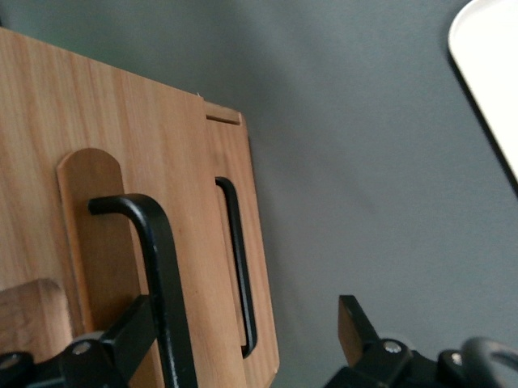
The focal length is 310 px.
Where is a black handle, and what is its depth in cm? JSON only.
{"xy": [227, 186], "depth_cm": 29.4}
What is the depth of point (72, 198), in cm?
14.0
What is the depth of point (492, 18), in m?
0.289
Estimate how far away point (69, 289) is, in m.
0.138
